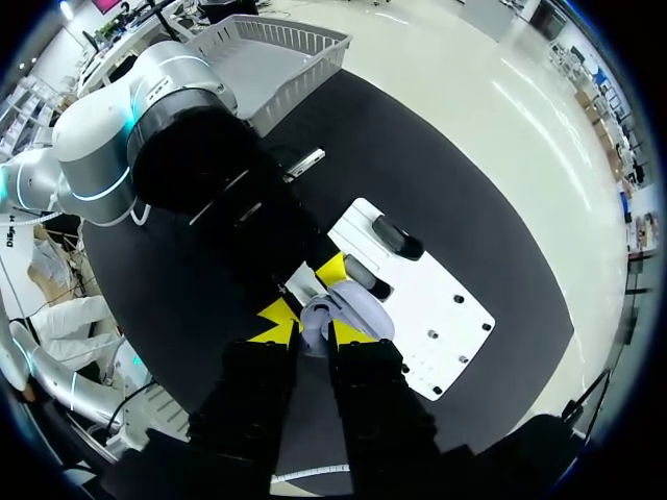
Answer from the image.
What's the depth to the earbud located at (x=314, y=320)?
12.4 cm
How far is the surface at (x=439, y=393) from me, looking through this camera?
23.9 cm
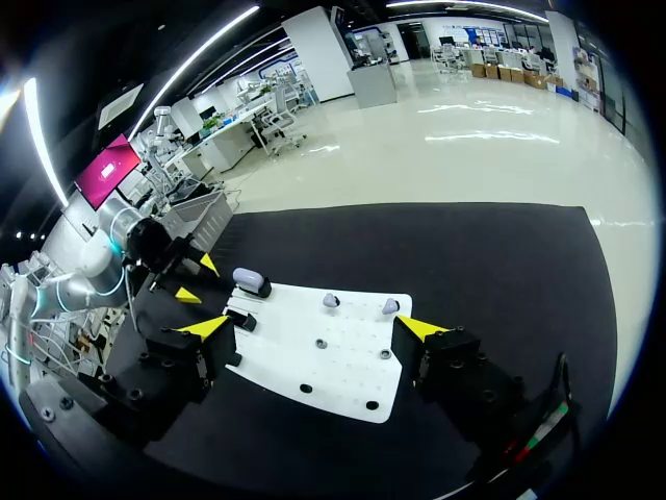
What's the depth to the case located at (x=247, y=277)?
31.6 cm
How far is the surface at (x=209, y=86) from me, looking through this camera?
450.8 cm
